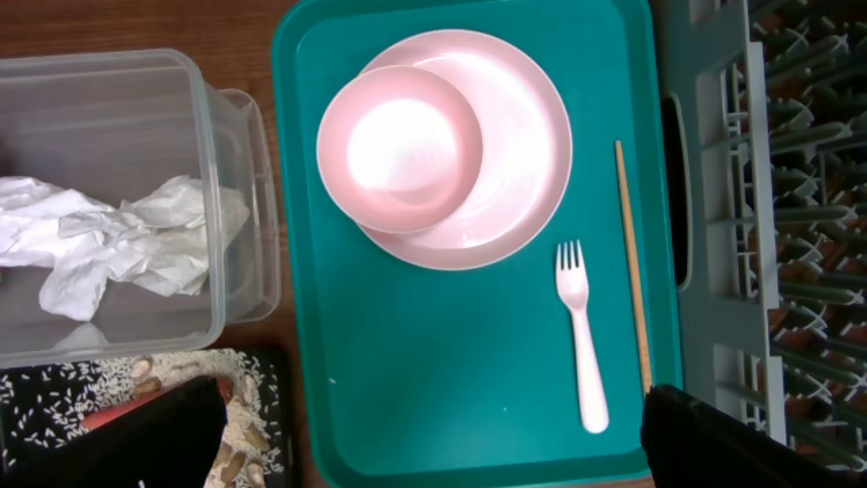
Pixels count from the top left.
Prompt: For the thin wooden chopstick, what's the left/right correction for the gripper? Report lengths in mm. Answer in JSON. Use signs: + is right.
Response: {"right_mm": 161}

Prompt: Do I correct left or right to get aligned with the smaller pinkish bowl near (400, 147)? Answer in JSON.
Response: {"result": "left"}

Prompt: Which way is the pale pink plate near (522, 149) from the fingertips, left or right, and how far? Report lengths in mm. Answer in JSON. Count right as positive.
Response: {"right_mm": 70}

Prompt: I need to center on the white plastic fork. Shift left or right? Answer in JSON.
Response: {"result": "right"}

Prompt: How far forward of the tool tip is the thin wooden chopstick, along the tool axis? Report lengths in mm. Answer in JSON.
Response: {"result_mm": 245}

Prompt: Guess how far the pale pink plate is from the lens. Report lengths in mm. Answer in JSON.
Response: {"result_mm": 356}

